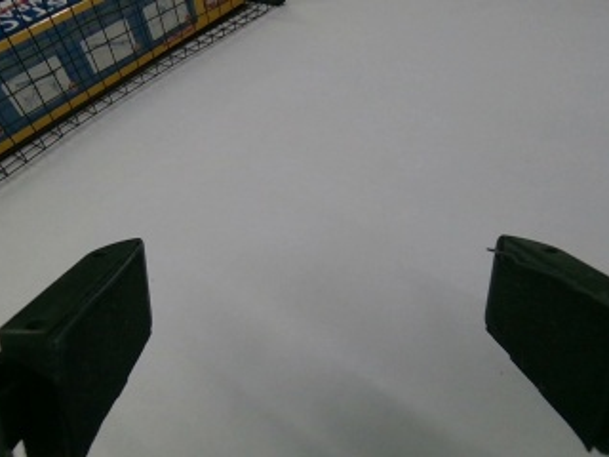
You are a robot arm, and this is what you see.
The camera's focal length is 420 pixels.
depth offset the spot at <569, 84> relative to the spot at <240, 330> - 8cm
depth reading for the spot at <434, 341> - 14cm
dist the spot at <453, 372> to the spot at <240, 330> - 7cm
the spot at <596, 178>-the spot at <453, 372> closer to camera - The spot at <453, 372>
depth to the spot at <58, 23> - 24cm
the spot at <214, 362> observed depth - 14cm
